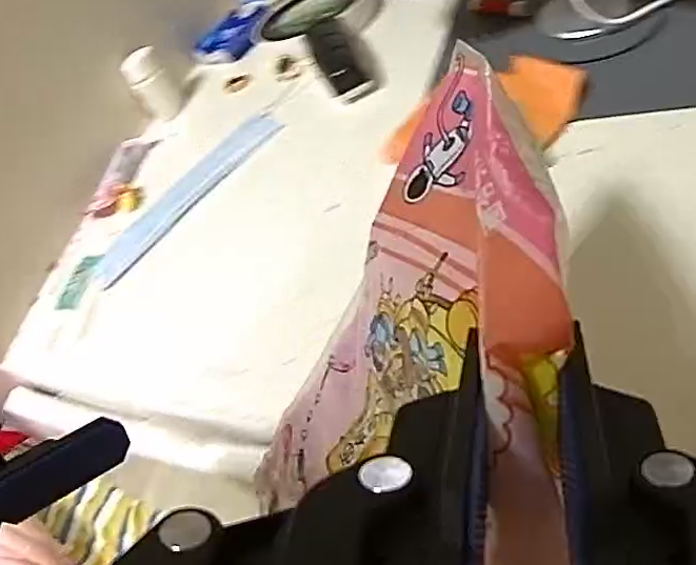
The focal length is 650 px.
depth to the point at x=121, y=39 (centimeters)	51.8
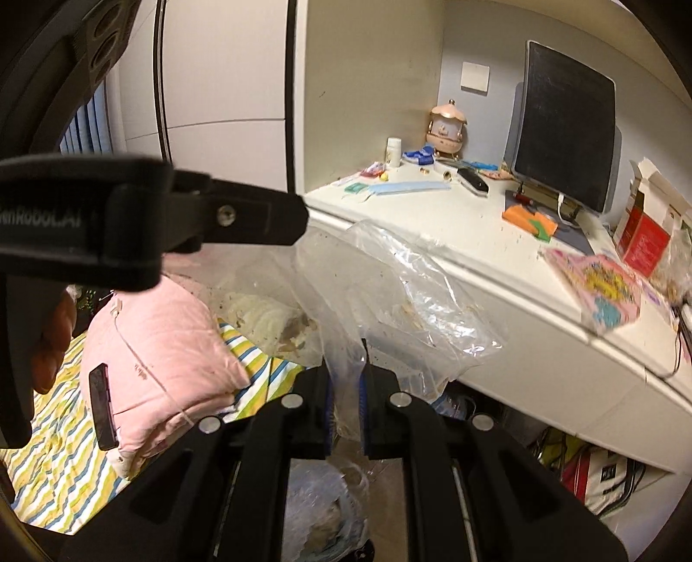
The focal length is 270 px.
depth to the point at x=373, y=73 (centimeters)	36.7
